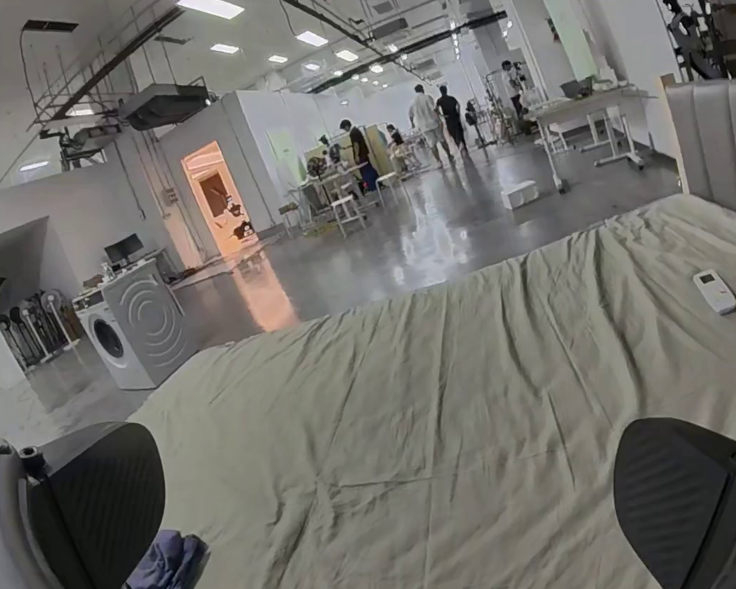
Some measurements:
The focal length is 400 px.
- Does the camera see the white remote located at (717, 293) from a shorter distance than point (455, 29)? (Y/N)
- Y
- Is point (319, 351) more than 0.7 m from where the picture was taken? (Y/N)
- Y
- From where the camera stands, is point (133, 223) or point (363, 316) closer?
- point (363, 316)
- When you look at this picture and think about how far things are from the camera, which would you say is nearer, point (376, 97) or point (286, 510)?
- point (286, 510)
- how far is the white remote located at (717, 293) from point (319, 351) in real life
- about 1.01 m
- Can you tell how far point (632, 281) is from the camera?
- about 0.78 m
